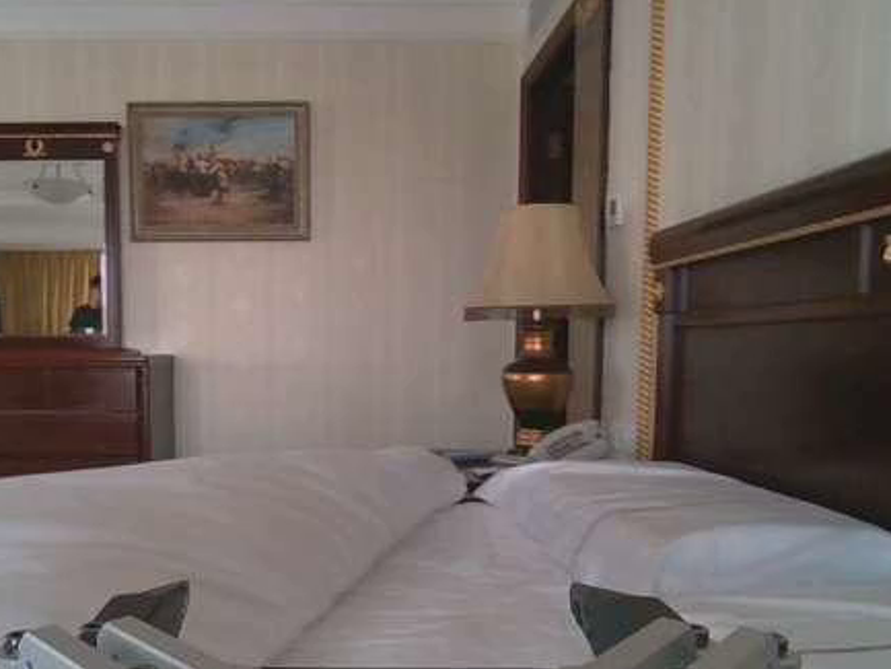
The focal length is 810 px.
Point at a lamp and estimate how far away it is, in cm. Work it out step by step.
Pixel: (542, 278)
Endpoints: (504, 213), (569, 395)
Span in pixels = √((569 − 504)² + (395 − 213)²) = 193 px
True span ≈ 55.7 cm
Depth = focal length × true span / span in pixels = 810 × 55.7 / 193 = 233.8 cm
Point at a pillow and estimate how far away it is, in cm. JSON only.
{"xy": [628, 525], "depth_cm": 114.7}
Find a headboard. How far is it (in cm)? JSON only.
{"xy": [834, 315], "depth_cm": 122.9}
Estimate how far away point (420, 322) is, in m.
3.614
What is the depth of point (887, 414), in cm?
111.2
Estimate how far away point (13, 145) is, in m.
3.484
